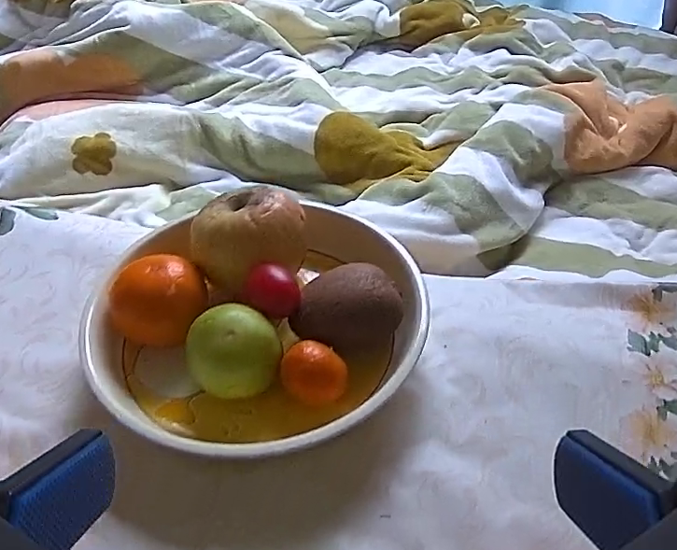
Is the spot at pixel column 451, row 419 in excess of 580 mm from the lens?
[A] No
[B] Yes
A
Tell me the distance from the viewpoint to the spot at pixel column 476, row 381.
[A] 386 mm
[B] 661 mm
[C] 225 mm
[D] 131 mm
A
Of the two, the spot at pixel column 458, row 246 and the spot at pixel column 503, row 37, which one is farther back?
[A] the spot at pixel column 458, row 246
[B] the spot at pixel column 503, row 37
B
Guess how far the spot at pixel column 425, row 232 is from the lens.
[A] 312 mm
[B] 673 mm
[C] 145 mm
B
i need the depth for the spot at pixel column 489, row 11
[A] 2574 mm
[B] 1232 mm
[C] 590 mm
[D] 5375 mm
B
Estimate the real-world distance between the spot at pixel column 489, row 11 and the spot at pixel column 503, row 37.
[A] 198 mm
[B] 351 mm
A
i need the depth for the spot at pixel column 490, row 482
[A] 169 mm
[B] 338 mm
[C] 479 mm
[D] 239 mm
B
